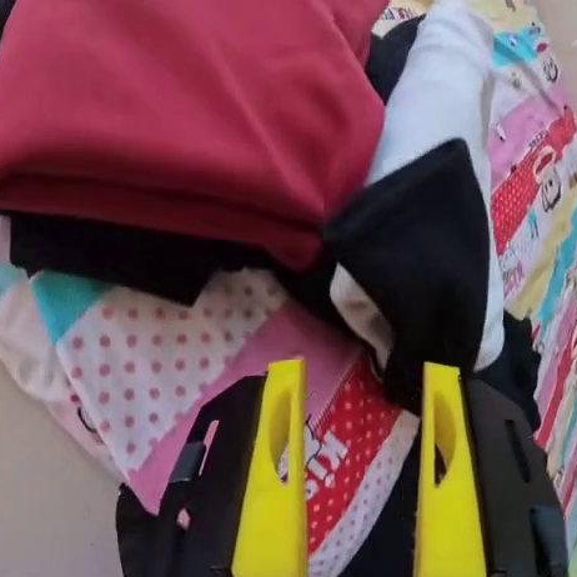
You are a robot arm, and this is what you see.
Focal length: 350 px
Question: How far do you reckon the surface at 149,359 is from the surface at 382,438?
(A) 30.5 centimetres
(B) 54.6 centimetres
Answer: (A)

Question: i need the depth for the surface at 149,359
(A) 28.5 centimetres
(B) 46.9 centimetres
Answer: (A)

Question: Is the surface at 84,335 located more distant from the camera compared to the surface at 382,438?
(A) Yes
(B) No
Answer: (B)

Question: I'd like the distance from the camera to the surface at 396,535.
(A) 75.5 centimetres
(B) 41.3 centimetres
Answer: (B)

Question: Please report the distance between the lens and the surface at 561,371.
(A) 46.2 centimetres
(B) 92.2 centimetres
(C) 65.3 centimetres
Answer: (B)

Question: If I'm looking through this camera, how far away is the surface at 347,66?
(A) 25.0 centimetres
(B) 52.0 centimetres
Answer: (A)

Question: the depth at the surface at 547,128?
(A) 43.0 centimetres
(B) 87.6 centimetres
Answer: (B)

